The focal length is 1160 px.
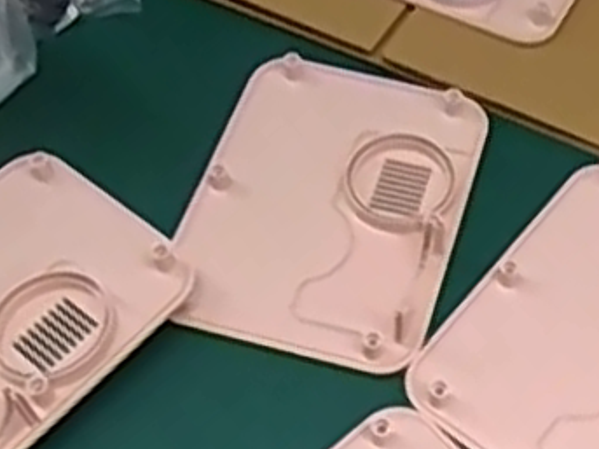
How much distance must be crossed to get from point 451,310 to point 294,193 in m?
0.077

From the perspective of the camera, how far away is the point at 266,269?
1.380ft

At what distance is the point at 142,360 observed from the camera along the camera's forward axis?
15.65 inches

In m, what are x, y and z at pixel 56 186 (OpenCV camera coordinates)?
(-0.087, -0.014, 0.432)

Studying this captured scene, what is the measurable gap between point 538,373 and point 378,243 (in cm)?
7.5

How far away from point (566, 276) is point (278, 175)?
115 mm

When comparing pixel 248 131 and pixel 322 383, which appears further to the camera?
pixel 248 131

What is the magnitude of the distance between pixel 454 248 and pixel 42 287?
144 millimetres

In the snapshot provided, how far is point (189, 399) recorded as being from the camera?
15.42 inches

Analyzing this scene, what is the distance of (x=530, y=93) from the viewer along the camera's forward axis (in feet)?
1.496

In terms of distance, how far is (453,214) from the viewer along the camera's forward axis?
0.426 metres

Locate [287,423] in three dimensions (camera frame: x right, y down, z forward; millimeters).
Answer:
(-4, 64, 383)

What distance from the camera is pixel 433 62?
46.8cm

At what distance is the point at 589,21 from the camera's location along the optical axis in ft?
1.572

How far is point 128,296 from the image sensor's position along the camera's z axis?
0.405 meters

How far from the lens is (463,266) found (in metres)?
0.414

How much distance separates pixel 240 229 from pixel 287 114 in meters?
0.055

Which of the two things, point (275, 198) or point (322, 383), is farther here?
point (275, 198)

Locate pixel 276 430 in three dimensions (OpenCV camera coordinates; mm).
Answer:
(-7, 66, 382)

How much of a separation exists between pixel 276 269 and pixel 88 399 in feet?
0.257
